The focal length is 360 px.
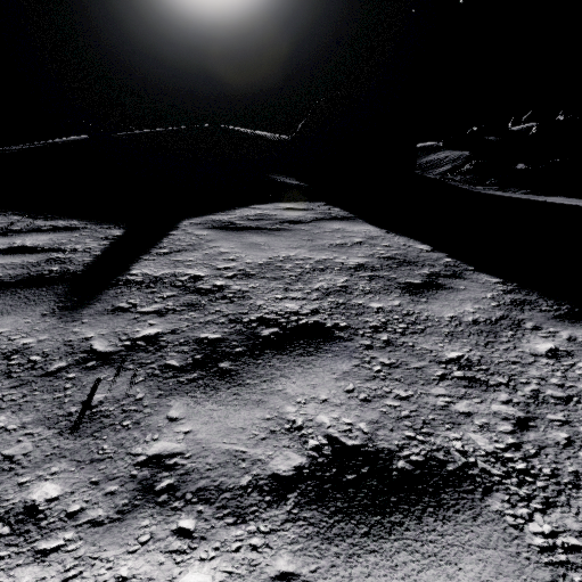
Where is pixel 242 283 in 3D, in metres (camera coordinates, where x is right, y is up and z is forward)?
(-0.39, 0.08, 3.05)

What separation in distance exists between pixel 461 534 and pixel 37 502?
52.3 inches

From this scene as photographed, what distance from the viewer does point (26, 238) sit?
171 inches

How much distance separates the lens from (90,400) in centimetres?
171

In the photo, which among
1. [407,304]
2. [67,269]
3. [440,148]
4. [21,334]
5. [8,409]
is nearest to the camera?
[8,409]

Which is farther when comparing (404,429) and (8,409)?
(8,409)

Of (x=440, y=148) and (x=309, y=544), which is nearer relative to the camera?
(x=309, y=544)

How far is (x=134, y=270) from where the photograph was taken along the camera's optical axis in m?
3.32

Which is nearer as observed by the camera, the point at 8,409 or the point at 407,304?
the point at 8,409

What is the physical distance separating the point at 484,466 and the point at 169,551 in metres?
1.06

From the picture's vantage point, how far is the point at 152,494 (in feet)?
4.18

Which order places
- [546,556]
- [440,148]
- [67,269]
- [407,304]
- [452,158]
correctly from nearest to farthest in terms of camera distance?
1. [546,556]
2. [407,304]
3. [67,269]
4. [452,158]
5. [440,148]

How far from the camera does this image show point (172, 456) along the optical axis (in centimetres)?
141

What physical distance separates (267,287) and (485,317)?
5.34 feet

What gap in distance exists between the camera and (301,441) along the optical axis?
146 cm

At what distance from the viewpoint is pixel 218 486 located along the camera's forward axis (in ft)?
4.22

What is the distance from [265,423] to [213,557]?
539mm

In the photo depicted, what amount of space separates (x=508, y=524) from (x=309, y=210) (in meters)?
5.95

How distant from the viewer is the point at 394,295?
111 inches

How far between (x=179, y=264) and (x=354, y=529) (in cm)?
283

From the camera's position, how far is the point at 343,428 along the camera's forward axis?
1514mm

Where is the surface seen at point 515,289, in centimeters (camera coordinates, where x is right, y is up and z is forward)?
(187, 1, 292)

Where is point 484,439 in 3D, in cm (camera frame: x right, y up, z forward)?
(77, -58, 143)
